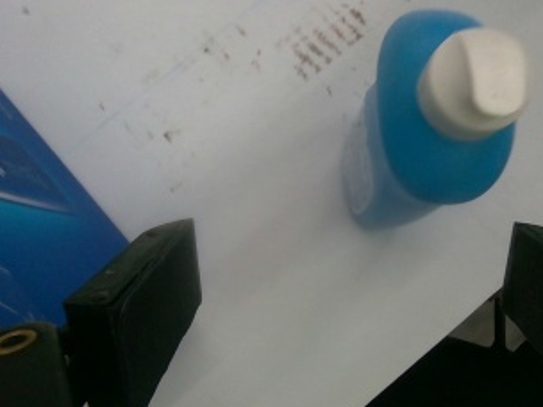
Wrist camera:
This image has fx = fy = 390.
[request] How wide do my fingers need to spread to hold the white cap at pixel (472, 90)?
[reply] 3.1 cm
